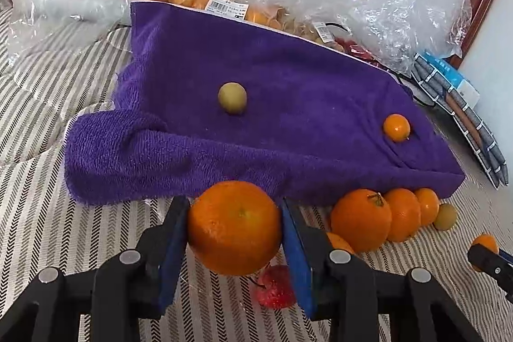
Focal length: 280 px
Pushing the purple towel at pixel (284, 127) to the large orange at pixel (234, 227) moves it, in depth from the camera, closer
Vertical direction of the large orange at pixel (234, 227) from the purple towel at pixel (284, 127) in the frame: down
